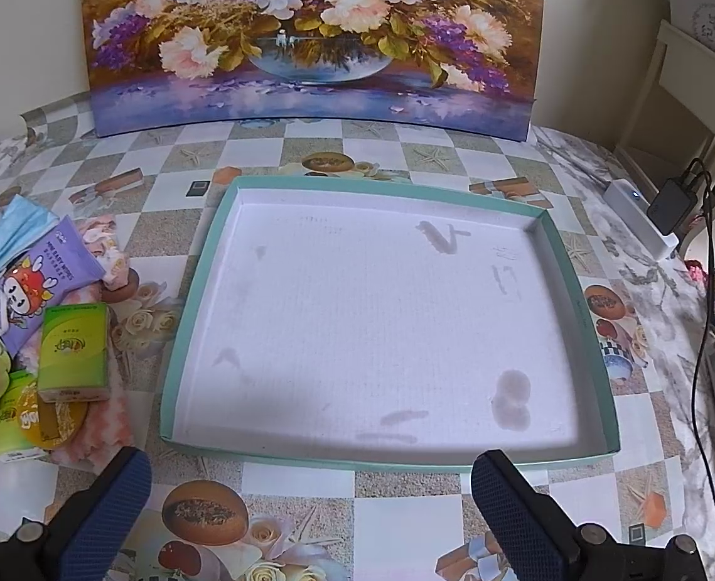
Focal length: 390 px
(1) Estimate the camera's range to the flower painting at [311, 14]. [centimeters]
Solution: ~36.6 centimeters
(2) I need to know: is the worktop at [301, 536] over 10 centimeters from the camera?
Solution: yes
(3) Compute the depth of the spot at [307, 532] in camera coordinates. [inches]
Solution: ~7.2 inches
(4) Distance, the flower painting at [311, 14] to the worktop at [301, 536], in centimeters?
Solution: ~49.8 centimeters
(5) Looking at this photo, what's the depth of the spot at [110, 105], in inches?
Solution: ~15.5 inches
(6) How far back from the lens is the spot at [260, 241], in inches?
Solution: ~12.0 inches
